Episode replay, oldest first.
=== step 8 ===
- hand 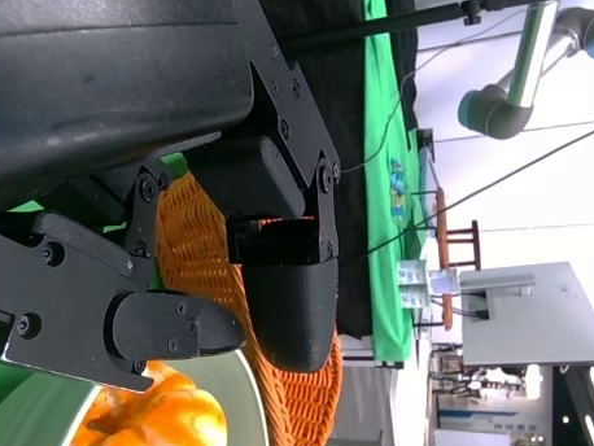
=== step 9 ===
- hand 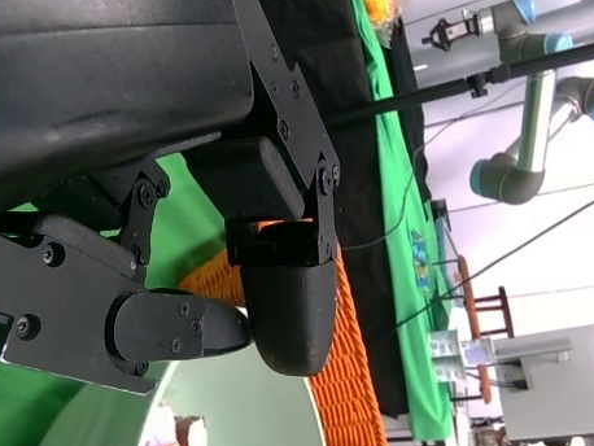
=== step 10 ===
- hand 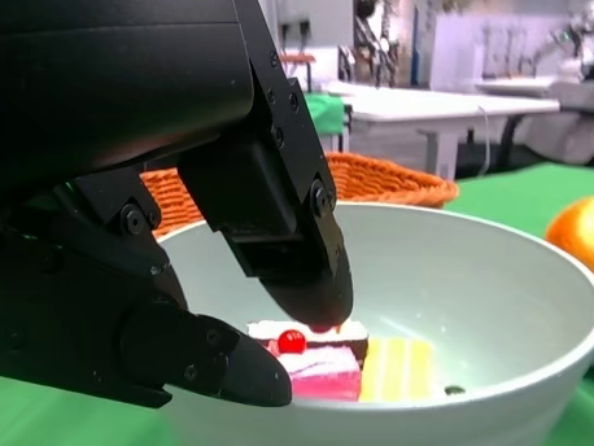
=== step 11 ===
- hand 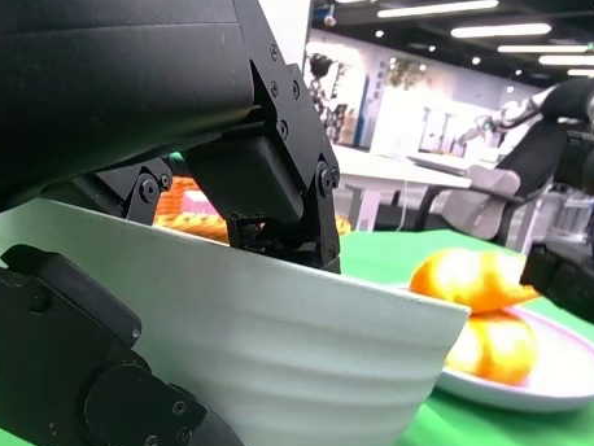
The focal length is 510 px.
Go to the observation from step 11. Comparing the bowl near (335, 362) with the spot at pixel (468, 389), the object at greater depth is the spot at pixel (468, 389).
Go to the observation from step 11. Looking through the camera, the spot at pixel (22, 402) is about 2.6 inches away.
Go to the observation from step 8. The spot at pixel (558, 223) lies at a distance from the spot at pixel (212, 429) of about 81.9 inches.
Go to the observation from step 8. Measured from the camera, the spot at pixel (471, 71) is 71.5 inches away.
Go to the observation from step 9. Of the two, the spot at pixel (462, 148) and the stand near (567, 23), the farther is the spot at pixel (462, 148).
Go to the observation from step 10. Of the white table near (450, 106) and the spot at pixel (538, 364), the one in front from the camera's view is the spot at pixel (538, 364).
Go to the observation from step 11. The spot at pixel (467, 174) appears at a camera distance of 82.2 inches.
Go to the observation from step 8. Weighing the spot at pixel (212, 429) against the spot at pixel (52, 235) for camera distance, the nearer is the spot at pixel (52, 235).
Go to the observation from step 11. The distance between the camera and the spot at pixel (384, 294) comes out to 4.3 inches.
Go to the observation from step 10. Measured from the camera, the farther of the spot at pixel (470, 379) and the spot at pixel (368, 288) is the spot at pixel (368, 288).
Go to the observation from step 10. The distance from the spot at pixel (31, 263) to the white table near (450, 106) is 54.5 inches.
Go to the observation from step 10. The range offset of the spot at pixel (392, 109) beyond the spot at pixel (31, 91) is 48.7 inches.
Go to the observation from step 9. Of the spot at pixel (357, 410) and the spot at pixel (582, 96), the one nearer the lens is the spot at pixel (357, 410).
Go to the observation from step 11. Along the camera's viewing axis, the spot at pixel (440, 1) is 201.6 inches out.
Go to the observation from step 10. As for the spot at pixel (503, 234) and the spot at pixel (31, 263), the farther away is the spot at pixel (503, 234).
